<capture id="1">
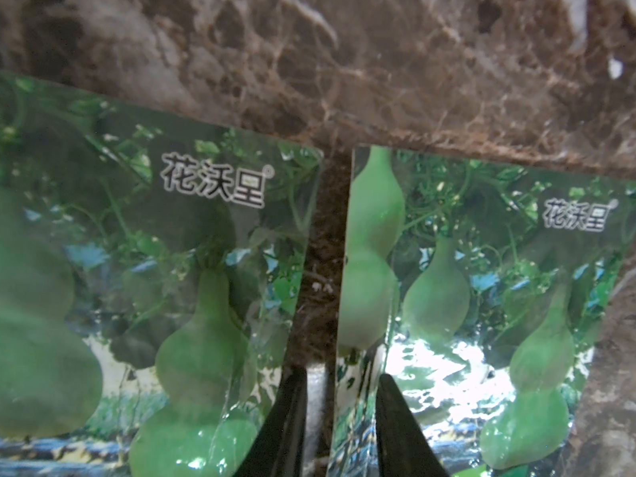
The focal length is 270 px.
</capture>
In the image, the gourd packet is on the right.
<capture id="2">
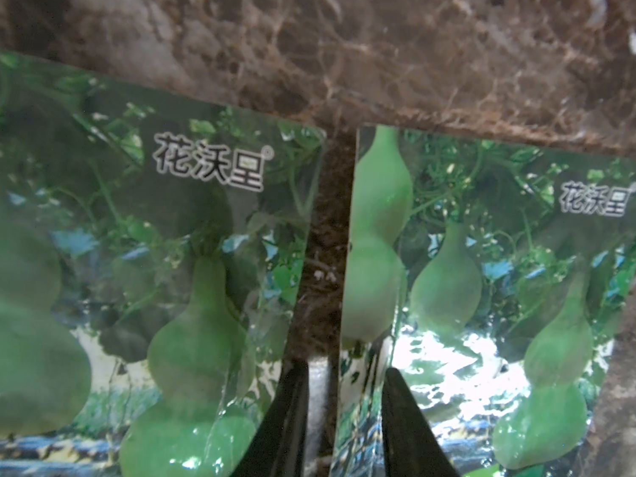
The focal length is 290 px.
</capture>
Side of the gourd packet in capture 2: right.
